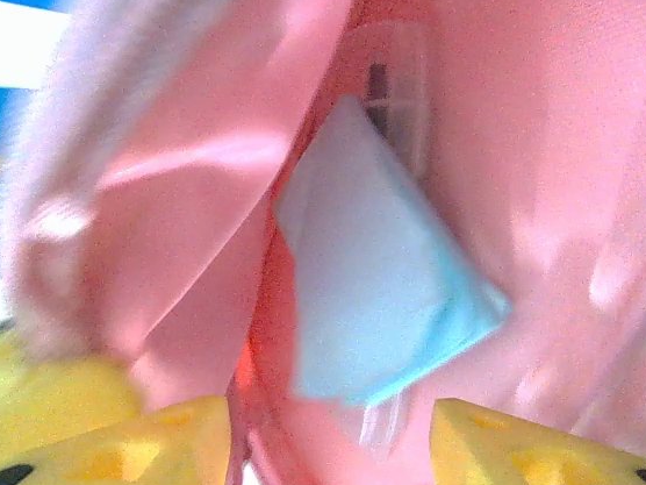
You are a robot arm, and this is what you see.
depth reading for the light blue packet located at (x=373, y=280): 124mm.
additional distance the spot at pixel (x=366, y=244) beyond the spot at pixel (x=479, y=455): 57mm.
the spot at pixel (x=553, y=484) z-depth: 70mm.
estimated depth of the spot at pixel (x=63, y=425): 81mm.
